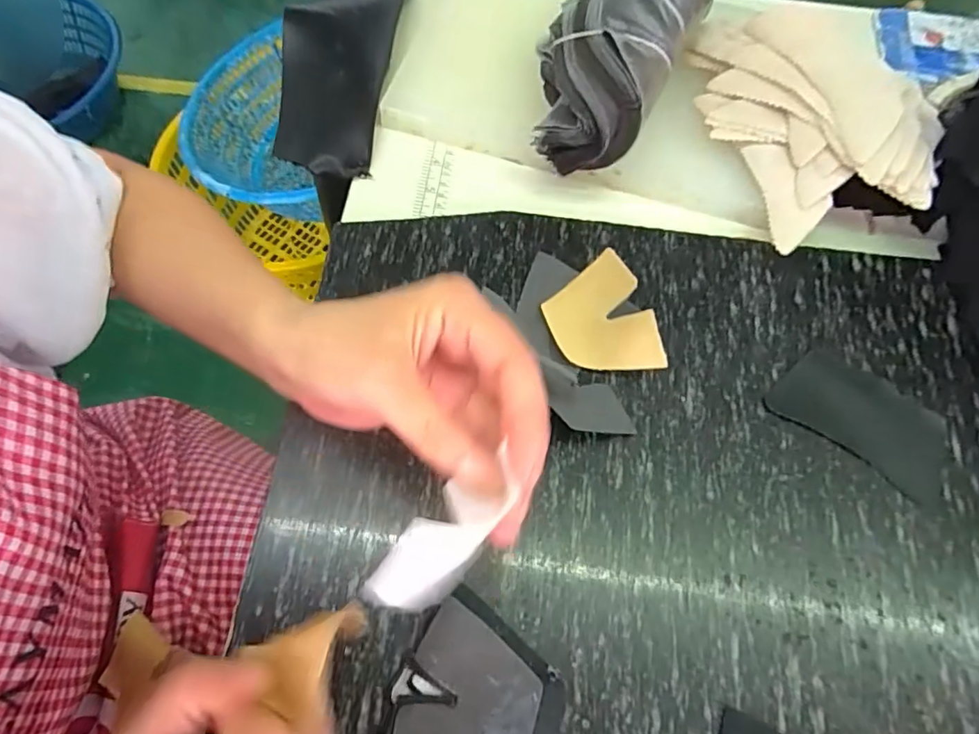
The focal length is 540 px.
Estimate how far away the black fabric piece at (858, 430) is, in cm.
31.0
